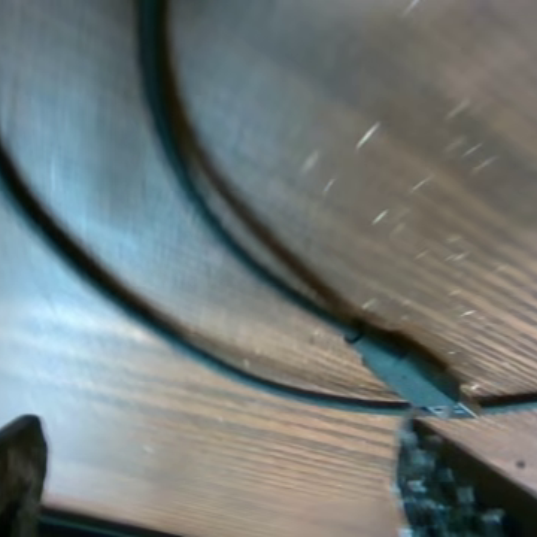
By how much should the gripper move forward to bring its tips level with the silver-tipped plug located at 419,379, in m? Around 0.038 meters to go.
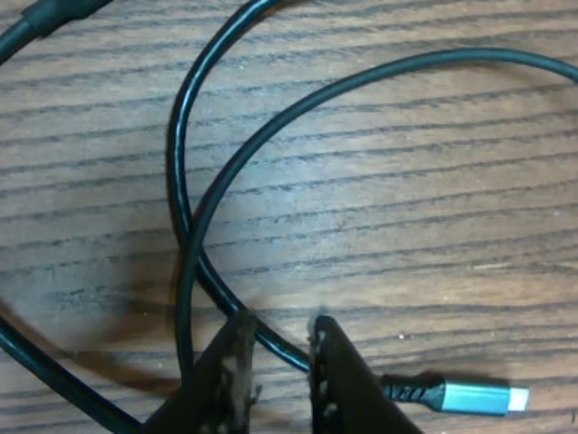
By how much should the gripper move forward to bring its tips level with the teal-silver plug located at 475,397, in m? Around 0.023 meters to go.
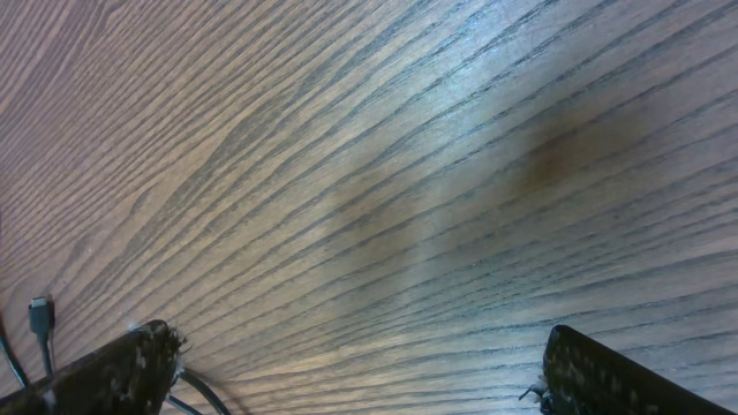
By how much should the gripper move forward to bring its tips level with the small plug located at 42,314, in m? Around 0.145 meters to go.
